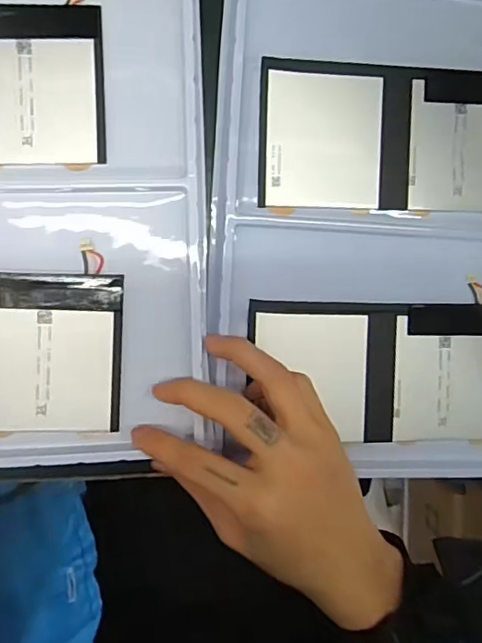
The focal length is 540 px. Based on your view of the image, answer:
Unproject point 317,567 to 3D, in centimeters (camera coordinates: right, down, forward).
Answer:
(4.1, 13.2, 30.8)

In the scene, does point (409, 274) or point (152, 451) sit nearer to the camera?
point (152, 451)

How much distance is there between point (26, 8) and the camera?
0.980ft

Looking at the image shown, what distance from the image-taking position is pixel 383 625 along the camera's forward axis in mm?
324

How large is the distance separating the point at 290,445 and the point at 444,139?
0.218 m

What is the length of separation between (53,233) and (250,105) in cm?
14.3

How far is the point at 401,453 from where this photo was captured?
14.49 inches

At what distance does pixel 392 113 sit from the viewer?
339 mm

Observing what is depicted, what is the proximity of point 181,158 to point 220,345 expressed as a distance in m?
0.113

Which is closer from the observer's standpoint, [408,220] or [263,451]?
[263,451]

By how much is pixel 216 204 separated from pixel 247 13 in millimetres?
116

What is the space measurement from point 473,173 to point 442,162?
0.073 feet

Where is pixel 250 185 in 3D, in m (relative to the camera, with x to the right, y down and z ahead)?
(0.006, -0.086, 0.337)

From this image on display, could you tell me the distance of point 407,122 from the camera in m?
0.344

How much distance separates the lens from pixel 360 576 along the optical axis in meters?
0.317

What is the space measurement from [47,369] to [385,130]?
0.833 ft

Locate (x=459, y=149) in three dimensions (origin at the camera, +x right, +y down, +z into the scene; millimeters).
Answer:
(142, -113, 351)

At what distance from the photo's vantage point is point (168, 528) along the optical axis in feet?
1.296

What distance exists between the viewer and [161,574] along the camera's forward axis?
386 mm

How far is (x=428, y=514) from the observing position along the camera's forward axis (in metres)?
0.991

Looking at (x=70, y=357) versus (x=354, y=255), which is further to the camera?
(x=354, y=255)
